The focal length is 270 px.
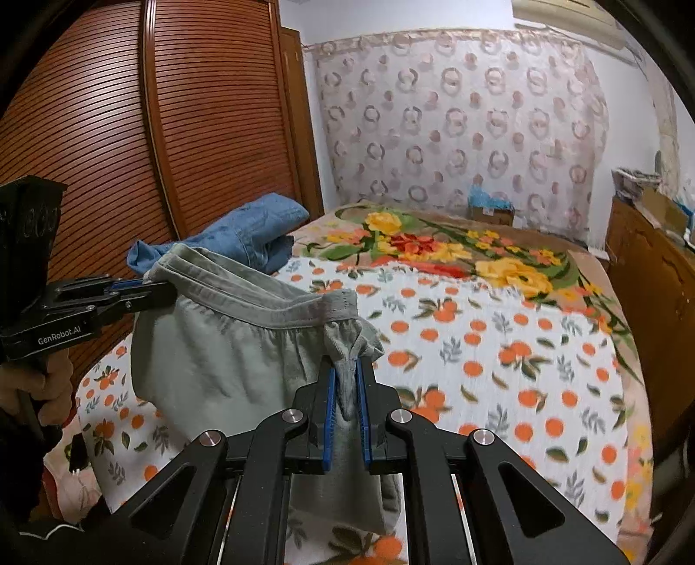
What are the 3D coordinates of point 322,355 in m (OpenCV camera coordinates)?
(-0.010, 0.028, 0.127)

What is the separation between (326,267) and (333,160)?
1.976 m

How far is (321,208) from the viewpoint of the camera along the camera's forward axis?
2232 mm

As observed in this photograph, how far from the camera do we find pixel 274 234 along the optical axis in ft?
1.335

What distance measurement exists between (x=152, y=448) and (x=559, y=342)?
0.463 metres

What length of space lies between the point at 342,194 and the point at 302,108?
0.837m

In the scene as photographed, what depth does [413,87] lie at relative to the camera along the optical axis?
4.725 ft

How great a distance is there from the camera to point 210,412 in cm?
14.2

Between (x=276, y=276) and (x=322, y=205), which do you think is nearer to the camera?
(x=276, y=276)

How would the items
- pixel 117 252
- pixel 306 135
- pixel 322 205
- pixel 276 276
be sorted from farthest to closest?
1. pixel 322 205
2. pixel 306 135
3. pixel 117 252
4. pixel 276 276

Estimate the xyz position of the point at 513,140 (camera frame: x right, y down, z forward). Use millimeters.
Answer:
(1141, -1053, 1320)

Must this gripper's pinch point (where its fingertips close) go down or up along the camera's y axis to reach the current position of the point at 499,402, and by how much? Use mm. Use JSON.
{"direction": "down", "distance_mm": 60}

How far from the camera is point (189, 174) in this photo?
2.586ft

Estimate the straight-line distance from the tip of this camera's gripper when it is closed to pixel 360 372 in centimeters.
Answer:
2.7

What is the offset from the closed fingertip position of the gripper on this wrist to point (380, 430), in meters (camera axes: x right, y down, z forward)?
(0.010, 0.003, -0.055)

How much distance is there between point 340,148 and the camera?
78.21 inches

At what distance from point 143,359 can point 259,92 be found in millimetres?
1251

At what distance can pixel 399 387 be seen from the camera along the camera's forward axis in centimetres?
23.9

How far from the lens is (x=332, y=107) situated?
5.858 ft

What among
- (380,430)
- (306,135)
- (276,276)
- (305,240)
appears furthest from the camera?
(306,135)

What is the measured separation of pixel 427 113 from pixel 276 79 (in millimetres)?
1096

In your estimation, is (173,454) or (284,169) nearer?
(173,454)

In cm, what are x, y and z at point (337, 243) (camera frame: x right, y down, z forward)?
(-2.5, -21.1, 105.8)

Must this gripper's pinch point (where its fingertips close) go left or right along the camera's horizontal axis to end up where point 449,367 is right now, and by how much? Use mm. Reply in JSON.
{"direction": "right", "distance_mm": 104}

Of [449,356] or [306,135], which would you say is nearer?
[449,356]

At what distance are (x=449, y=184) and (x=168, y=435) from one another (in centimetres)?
204.3

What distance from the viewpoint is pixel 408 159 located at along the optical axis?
70.40 inches
